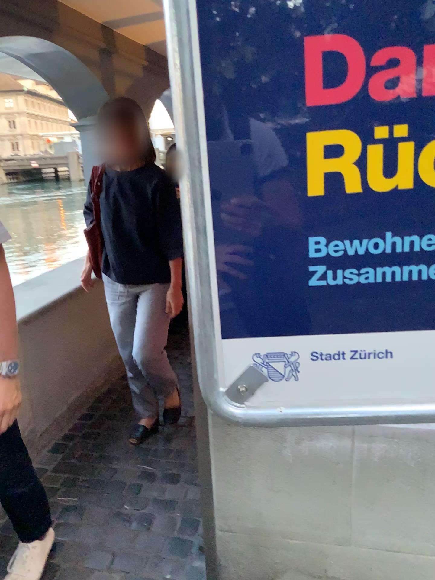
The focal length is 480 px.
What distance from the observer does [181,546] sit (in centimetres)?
177

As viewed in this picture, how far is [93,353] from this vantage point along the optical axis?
2848 mm

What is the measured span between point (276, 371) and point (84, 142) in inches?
127

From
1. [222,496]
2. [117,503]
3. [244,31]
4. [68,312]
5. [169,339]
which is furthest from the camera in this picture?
[68,312]

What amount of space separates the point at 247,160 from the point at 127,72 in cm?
308

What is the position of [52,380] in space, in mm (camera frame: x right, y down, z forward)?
(-828, 488, 2438)

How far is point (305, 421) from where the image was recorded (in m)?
0.66

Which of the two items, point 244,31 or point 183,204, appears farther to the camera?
point 183,204

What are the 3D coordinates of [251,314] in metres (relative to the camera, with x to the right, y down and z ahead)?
(0.04, 0.04, 0.60)

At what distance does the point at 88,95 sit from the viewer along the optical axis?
3.16m

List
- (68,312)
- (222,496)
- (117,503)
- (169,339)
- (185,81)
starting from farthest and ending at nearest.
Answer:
(68,312) > (169,339) > (117,503) > (222,496) > (185,81)

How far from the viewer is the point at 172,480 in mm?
2127

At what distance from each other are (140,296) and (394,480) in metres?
1.35

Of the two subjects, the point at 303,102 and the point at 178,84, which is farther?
the point at 178,84

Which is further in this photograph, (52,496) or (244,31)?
(52,496)

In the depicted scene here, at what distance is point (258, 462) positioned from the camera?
1310 mm

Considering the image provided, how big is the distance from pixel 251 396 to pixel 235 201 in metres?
0.26

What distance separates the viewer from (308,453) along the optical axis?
50.0 inches

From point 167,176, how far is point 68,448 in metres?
1.42

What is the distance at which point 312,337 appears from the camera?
0.61 meters

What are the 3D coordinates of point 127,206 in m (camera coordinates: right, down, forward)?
(-0.39, -0.34, 2.12)

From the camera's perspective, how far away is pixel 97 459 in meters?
2.30

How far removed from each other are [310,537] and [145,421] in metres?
1.25
